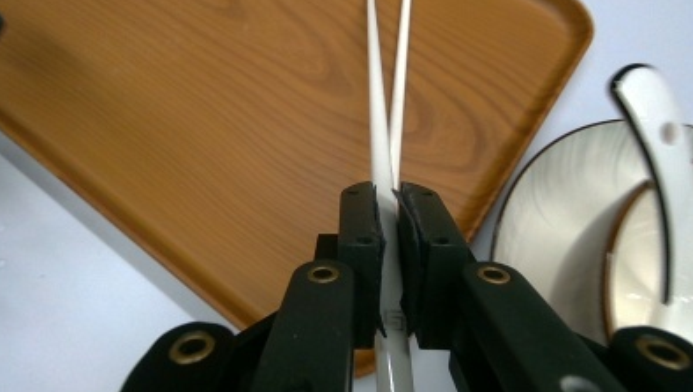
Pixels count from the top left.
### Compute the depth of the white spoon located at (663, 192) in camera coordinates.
About 10.1 centimeters

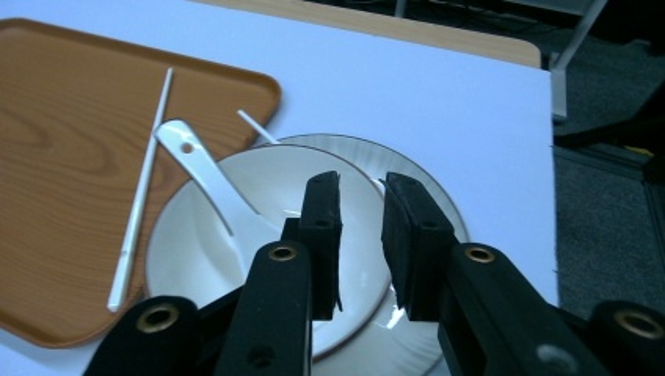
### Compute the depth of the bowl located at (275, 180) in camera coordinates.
About 19.1 centimeters

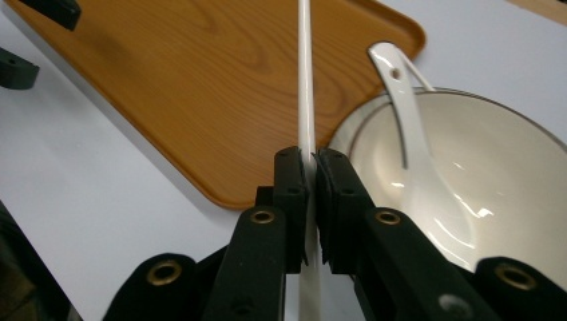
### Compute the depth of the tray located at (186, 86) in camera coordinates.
About 25.0 centimeters

